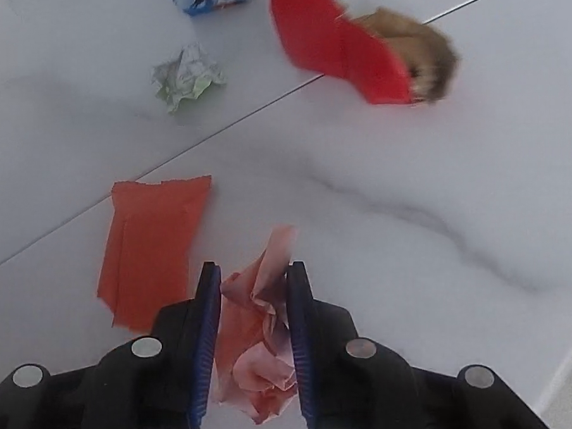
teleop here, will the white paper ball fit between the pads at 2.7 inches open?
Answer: Yes.
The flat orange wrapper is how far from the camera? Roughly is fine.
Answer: The flat orange wrapper sits 7 inches from the camera.
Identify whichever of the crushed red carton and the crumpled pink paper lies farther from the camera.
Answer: Seen from the camera, of the crushed red carton and the crumpled pink paper the further one is the crushed red carton.
